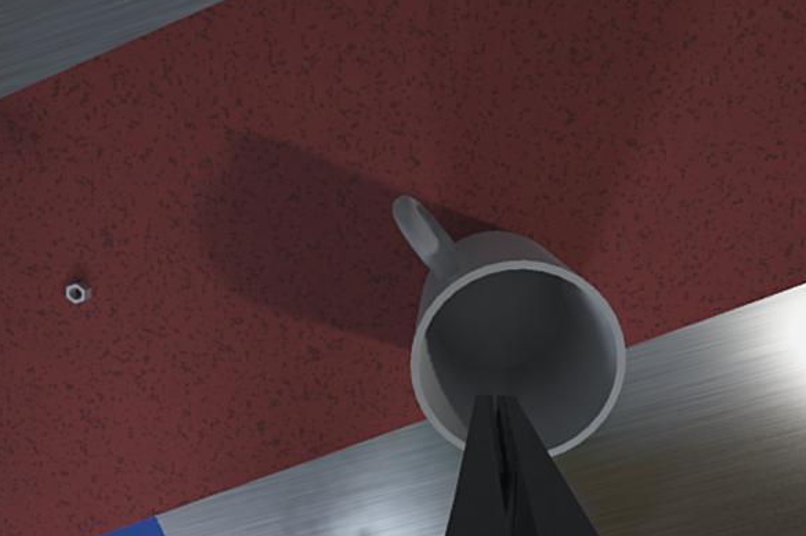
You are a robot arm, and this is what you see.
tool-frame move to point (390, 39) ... 4.3 centimeters left, 11.7 centimeters up, 16.0 centimeters forward.
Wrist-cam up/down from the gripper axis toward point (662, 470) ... Down.
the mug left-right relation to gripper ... Right.
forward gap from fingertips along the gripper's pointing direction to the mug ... 15.2 centimeters.
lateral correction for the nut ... 21.9 centimeters left.
